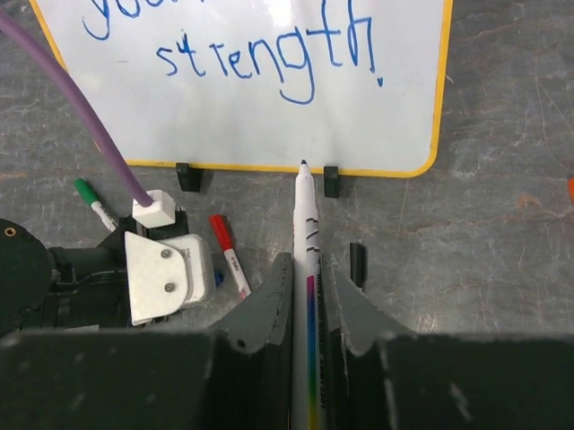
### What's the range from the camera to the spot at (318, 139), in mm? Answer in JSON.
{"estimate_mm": 345}

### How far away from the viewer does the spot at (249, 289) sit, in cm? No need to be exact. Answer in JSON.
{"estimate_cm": 38}

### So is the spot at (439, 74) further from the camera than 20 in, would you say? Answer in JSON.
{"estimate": false}

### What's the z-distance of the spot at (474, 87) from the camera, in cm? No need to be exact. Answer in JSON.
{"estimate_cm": 36}

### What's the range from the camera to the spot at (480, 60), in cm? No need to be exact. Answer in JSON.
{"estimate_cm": 36}

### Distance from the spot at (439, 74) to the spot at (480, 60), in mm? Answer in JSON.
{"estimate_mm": 121}

